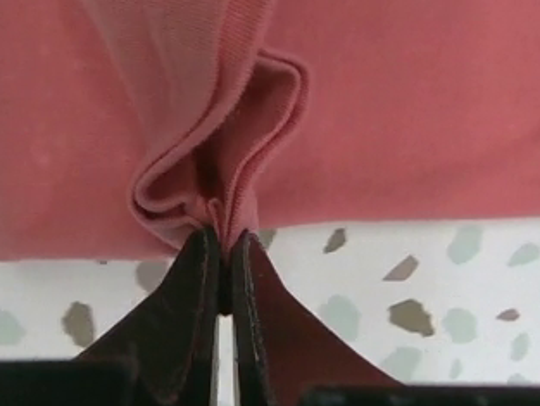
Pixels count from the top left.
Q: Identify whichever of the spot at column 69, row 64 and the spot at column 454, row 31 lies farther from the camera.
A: spot at column 454, row 31
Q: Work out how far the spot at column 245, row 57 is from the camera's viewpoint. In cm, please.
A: 15.4
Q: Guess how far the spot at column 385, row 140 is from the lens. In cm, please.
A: 22.6
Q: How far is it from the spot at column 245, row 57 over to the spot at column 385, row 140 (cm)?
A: 8.5
